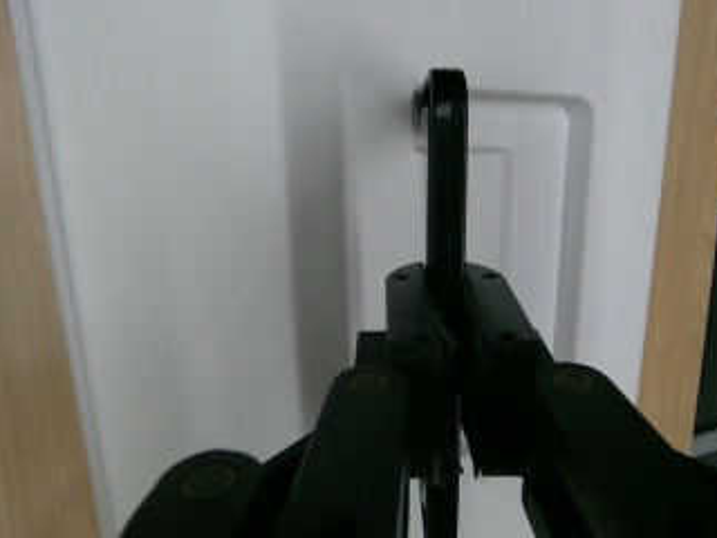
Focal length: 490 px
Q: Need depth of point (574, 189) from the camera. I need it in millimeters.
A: 336 millimeters.
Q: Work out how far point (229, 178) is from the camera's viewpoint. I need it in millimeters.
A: 271 millimeters.
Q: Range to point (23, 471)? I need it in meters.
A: 0.27 meters.
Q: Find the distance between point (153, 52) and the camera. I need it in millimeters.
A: 251 millimeters.
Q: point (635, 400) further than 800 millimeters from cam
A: No.
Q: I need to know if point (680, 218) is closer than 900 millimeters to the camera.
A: Yes.
